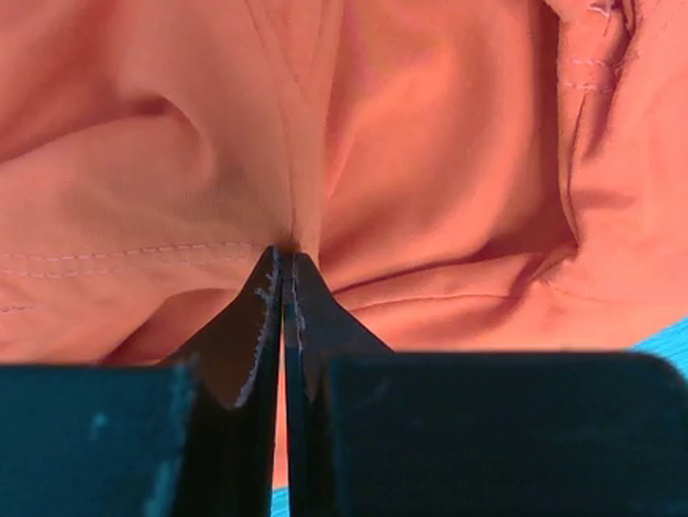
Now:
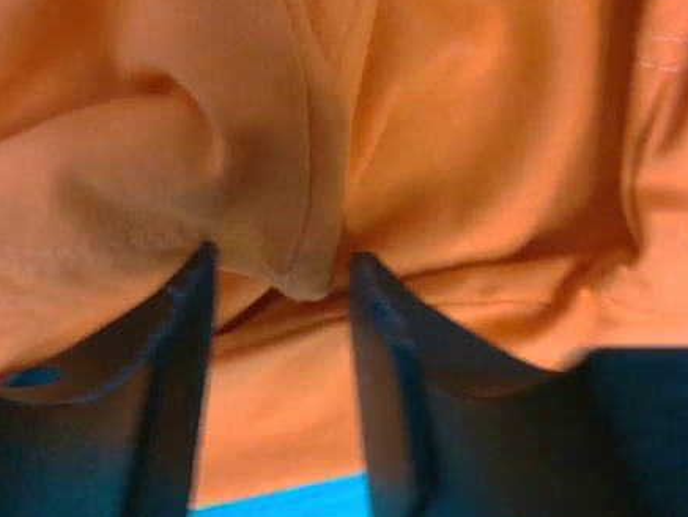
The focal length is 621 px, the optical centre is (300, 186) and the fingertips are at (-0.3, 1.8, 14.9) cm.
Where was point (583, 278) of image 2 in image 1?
[535, 272]
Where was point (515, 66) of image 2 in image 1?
[464, 88]
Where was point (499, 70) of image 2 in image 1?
[451, 91]
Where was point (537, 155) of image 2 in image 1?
[488, 165]
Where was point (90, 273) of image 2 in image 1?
[91, 280]
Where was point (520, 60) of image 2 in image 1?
[467, 83]
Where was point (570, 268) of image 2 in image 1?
[523, 264]
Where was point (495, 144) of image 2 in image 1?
[451, 156]
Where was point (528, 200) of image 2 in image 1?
[483, 206]
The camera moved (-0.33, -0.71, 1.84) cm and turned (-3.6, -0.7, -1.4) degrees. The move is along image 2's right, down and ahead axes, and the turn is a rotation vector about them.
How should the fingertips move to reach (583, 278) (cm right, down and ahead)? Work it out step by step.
In image 1: (535, 272)
Lens distortion: small
Without the rotation = (535, 272) rotated by (3.6, 0.7, 1.4) degrees = (540, 239)
Parallax in x = 540 − 583 = -43 px
Pixels from centre = 540 − 300 = 240 px
Depth = (focal length × move right − pixels from centre × move ahead) ÷ parallax = (621 × (-0.33) − 240 × 1.84) ÷ (-43) = (-204.93 − 441.6) ÷ (-43) = -646.53 ÷ (-43) = 15.0 cm
Right of the camera = (x − centre x) × depth ÷ focal length = (583 − 300) × 15.0 ÷ 621 = 6.8 cm
Down from the camera = (y − centre y) × depth ÷ focal length = (278 − 186) × 15.0 ÷ 621 = 2.2 cm
From the fingertips = (right, down, depth) − fingertips = (6.8, 2.2, 15.0) − (-0.3, 1.8, 14.9) = (7.1, 0.4, 0.1) cm
Would closing now pinch that exact spot? no
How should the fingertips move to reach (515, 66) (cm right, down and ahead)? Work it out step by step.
In image 1: (464, 88)
Lens distortion: small
Without the rotation = (464, 88) rotated by (3.6, 0.7, 1.4) degrees = (477, 51)
Parallax in x = 477 − 515 = -38 px
Pixels from centre = 477 − 300 = 177 px
Depth = (focal length × move right − pixels from centre × move ahead) ÷ parallax = (621 × (-0.33) − 177 × 1.84) ÷ (-38) = (-204.93 − 325.68) ÷ (-38) = -530.61 ÷ (-38) = 14.0 cm
Right of the camera = (x − centre x) × depth ÷ focal length = (515 − 300) × 14.0 ÷ 621 = 4.8 cm
Down from the camera = (y − centre y) × depth ÷ focal length = (66 − 186) × 14.0 ÷ 621 = -2.7 cm
From the fingertips = (right, down, depth) − fingertips = (4.8, -2.7, 14.0) − (-0.3, 1.8, 14.9) = (5.1, -4.5, -0.9) cm
Would closing now pinch that exact spot? no
